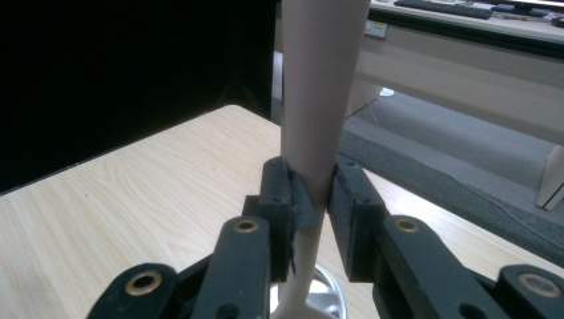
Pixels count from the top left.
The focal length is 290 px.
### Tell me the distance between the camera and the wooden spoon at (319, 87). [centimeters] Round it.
7

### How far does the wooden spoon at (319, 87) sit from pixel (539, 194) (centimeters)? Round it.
203

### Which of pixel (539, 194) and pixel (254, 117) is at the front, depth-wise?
pixel (254, 117)

